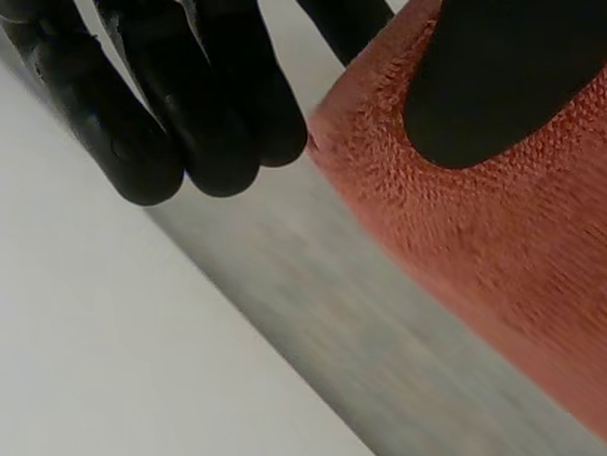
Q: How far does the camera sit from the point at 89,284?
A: 402mm.
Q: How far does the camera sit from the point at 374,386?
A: 549mm.
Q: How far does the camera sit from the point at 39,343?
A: 325mm.
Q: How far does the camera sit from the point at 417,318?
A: 539mm.
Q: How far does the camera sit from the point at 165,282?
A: 481mm.
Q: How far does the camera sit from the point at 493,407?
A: 511mm.
